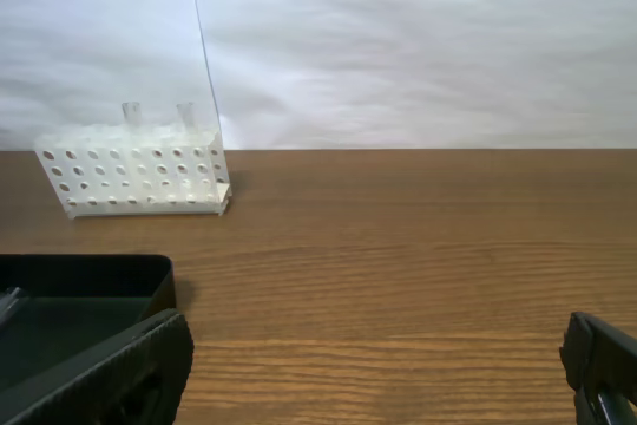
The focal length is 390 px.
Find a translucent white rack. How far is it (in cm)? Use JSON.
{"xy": [132, 169], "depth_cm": 42.3}
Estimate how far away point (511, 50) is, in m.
0.565
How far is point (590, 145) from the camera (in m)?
0.656
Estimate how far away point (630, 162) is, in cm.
61.5
